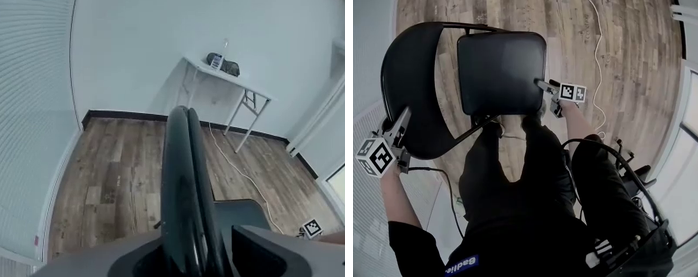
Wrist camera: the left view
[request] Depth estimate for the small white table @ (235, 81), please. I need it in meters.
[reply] 0.83
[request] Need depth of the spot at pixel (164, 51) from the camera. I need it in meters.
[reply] 1.17
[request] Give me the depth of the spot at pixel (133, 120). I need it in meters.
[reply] 1.55
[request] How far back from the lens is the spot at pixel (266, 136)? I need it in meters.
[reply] 1.96
